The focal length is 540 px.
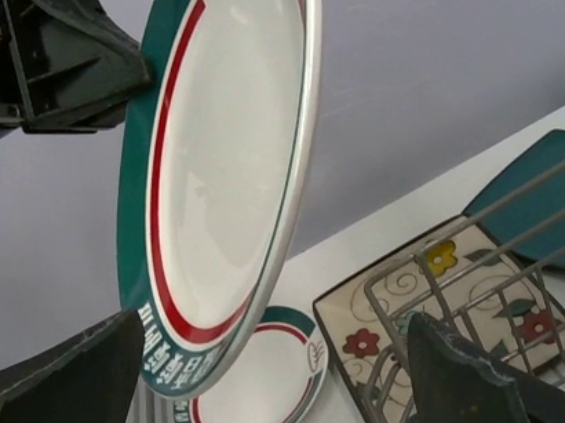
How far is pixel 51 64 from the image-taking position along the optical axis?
0.314m

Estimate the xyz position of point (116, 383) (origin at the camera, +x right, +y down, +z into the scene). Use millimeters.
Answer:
(-38, 39, 121)

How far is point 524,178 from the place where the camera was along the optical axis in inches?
24.66

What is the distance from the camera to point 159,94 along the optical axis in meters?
0.284

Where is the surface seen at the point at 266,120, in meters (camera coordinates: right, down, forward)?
(-0.006, -0.035, 0.212)

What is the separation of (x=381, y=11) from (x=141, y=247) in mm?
502

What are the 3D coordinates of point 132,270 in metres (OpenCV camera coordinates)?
(-0.075, 0.030, 0.272)

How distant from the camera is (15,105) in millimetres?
321

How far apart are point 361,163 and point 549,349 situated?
0.377 meters

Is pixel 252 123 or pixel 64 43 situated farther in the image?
pixel 64 43

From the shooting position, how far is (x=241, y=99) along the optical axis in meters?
0.231

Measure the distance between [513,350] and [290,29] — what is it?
40.3 cm

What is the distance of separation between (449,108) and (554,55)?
155 mm

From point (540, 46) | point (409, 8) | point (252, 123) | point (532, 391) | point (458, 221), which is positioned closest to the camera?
point (532, 391)

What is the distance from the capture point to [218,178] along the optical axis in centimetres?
23.8

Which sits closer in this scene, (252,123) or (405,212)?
(252,123)

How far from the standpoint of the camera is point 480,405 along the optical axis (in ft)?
0.299

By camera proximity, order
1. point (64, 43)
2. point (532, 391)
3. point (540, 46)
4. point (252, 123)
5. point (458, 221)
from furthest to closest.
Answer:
1. point (540, 46)
2. point (458, 221)
3. point (64, 43)
4. point (252, 123)
5. point (532, 391)

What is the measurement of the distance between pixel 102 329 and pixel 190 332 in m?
0.102

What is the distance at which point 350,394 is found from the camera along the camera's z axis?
1.719ft

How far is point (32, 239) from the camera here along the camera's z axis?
712 millimetres

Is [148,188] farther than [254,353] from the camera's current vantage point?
No

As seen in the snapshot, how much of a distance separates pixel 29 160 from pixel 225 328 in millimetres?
560
